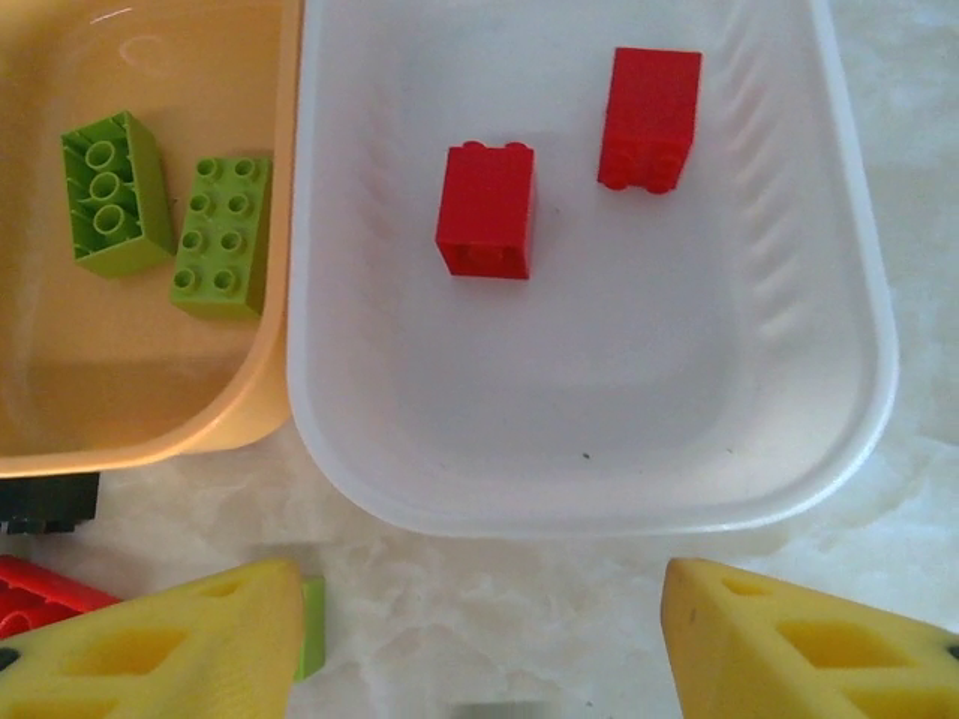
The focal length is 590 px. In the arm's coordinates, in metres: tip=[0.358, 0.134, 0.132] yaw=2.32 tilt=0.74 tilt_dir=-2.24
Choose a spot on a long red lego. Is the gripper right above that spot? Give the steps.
Long red lego: pixel (38, 598)
Spot straight below the gripper: (529, 557)
Gap right in the picture ≈ -0.174 m
Gap up in the picture ≈ -0.013 m
Picture right, in the arm's axes = (cos(yaw), sin(yaw)) = (cos(2.32), sin(2.32)) = (-0.681, 0.732)
Picture up, in the arm's axes = (-sin(yaw), cos(yaw)) = (-0.732, -0.681)
Move = gap right × picture right + gap up × picture up = -0.174 × (-0.681, 0.732) + (-0.013) × (-0.732, -0.681) = (0.128, -0.119) m
Target = tip + move = (0.358, 0.134) + (0.128, -0.119) = (0.486, 0.015) m
Distance to move = √(0.128² + (-0.119)²) = 0.175 m
Lined up (within 0.02 m)? 0.175 ≥ 0.02, so no
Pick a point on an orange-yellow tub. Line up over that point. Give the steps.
Orange-yellow tub: pixel (114, 381)
Spot straight below the gripper: (529, 557)
Gap right in the picture ≈ -0.170 m
Gap up in the picture ≈ 0.070 m
Picture right, in the arm's axes = (cos(yaw), sin(yaw)) = (cos(2.32), sin(2.32)) = (-0.681, 0.732)
Picture up, in the arm's axes = (-sin(yaw), cos(yaw)) = (-0.732, -0.681)
Move = gap right × picture right + gap up × picture up = -0.170 × (-0.681, 0.732) + 0.070 × (-0.732, -0.681) = (0.065, -0.172) m
Target = tip + move = (0.358, 0.134) + (0.065, -0.172) = (0.423, -0.038) m
Distance to move = √(0.065² + (-0.172)²) = 0.184 m
Lined up already (within 0.02 m)? 0.184 ≥ 0.02, so no
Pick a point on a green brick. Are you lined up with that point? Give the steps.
Green brick: pixel (122, 225)
Spot straight below the gripper: (529, 557)
Gap right in the picture ≈ -0.156 m
Gap up in the picture ≈ 0.127 m
Picture right, in the arm's axes = (cos(yaw), sin(yaw)) = (cos(2.32), sin(2.32)) = (-0.681, 0.732)
Picture up, in the arm's axes = (-sin(yaw), cos(yaw)) = (-0.732, -0.681)
Move = gap right × picture right + gap up × picture up = -0.156 × (-0.681, 0.732) + 0.127 × (-0.732, -0.681) = (0.013, -0.201) m
Target = tip + move = (0.358, 0.134) + (0.013, -0.201) = (0.371, -0.067) m
Distance to move = √(0.013² + (-0.201)²) = 0.201 m
Lined up (within 0.02 m)? 0.201 ≥ 0.02, so no
